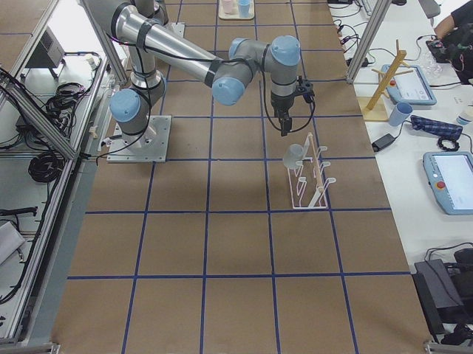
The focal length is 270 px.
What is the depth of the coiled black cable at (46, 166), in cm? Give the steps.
Actual size ≈ 21.3 cm
Edge pixels: (40, 181), (51, 152)
Size in the image = √((51 − 40)² + (181 − 152)²) = 31 px
Distance from the camera = focal length × actual size ÷ size in the image = 270 × 21.3 ÷ 31 = 185.5 cm
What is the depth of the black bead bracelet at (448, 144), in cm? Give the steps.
Actual size ≈ 9.5 cm
Edge pixels: (438, 142), (458, 146)
Size in the image = √((458 − 438)² + (146 − 142)²) = 20 px
Distance from the camera = focal length × actual size ÷ size in the image = 270 × 9.5 ÷ 20 = 128.2 cm
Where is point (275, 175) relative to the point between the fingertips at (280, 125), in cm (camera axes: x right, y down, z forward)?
0.6, 18.1, 16.8
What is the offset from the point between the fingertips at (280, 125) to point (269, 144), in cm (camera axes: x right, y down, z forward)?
-1.0, 4.3, 24.4
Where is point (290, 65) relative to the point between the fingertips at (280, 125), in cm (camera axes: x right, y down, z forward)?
-1.7, -11.2, -25.8
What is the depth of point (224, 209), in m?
1.065
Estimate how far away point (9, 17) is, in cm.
164.7
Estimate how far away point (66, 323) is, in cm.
87.3
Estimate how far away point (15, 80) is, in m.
1.447
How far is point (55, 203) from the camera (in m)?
1.789
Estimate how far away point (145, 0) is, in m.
0.767
